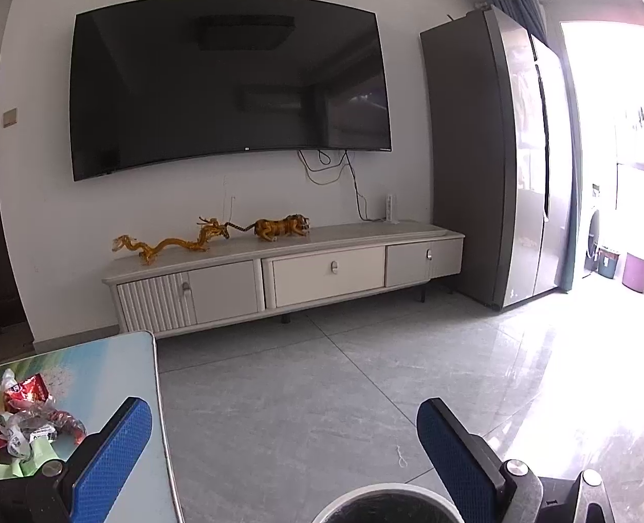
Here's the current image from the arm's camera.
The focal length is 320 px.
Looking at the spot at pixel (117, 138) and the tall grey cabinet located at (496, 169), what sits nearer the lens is the spot at pixel (117, 138).
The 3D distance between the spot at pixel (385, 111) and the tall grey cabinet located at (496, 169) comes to 66cm.
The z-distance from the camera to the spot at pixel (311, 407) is 93cm.
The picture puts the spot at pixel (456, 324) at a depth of 147cm.
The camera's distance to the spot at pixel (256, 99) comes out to 129cm.
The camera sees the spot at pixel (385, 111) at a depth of 157cm.
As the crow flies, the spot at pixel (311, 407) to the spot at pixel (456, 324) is 91cm.
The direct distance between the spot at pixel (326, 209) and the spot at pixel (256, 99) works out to 66cm.
